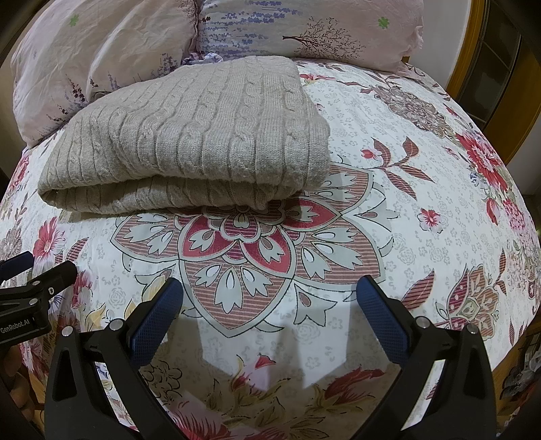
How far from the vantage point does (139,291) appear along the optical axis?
4.75 inches

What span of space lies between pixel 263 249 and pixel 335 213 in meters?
0.059

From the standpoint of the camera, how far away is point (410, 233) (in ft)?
0.452

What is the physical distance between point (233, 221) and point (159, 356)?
107 millimetres

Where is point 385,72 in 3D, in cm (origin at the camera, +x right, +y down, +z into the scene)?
(25.5, -32.6, 31.6)

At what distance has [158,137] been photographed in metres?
0.097

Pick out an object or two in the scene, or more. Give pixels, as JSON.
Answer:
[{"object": "pillows", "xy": [112, 51]}]

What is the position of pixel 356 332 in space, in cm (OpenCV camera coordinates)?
(5.3, 6.8, 10.6)

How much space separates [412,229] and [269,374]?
14.7 centimetres

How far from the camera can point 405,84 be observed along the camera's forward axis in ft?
0.963

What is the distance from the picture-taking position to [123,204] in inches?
5.34

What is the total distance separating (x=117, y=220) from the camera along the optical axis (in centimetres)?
14.4

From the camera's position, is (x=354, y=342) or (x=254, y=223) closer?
(x=354, y=342)

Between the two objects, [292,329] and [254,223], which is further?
[254,223]

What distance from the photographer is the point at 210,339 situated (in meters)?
0.106

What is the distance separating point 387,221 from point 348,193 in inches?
1.51

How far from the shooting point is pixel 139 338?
6.3cm

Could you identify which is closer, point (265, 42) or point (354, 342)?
point (354, 342)
